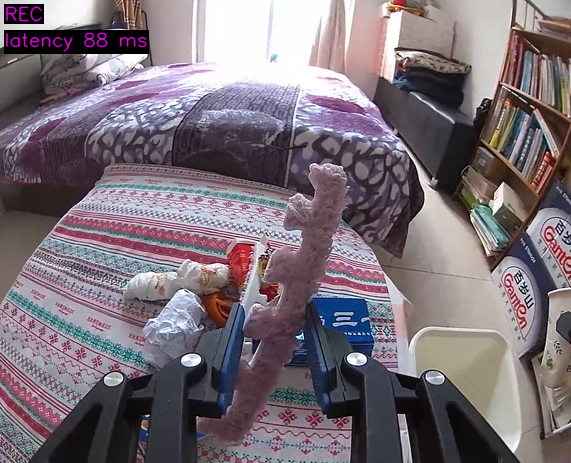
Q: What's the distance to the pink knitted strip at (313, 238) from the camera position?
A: Approximately 12.0 centimeters.
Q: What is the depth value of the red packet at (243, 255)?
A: Approximately 31.0 centimeters.
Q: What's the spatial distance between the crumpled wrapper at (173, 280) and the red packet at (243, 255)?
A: Approximately 9.1 centimeters.
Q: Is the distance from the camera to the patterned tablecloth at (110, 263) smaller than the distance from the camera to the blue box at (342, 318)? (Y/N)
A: N.
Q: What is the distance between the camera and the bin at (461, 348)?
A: Approximately 31.1 centimeters.
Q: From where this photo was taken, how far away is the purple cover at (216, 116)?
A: Approximately 54.4 centimeters.
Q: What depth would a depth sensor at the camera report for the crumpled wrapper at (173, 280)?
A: Approximately 28.7 centimeters.
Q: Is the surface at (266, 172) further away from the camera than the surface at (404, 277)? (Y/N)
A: N.
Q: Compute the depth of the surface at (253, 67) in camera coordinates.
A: Approximately 130.4 centimeters.
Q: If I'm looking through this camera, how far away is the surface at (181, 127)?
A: Approximately 51.5 centimeters.
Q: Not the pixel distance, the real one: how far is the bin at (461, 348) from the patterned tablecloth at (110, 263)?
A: Approximately 55.0 centimeters.
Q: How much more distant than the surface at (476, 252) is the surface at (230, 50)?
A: Approximately 120.8 centimeters.
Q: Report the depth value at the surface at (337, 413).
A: Approximately 6.1 centimeters.
